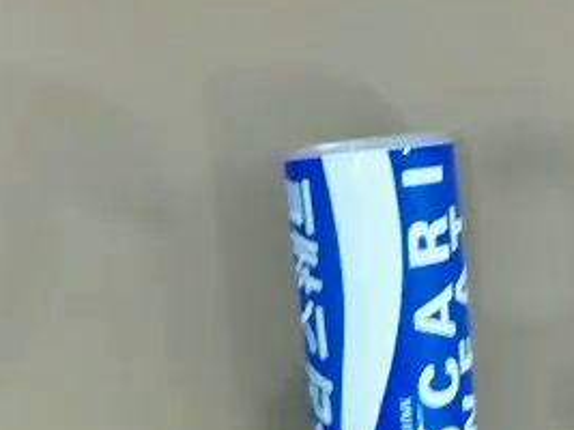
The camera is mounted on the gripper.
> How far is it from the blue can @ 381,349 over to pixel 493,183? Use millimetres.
Looks like 76 mm.
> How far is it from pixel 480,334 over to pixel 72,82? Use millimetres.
Looks like 172 mm.
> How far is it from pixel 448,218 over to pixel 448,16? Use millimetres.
Looks like 77 mm.
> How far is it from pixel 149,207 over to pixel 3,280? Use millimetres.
Looks like 68 mm.
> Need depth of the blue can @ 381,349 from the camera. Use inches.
I'd say 8.4 in.
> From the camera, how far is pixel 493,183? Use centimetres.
It's about 25.5 cm away.
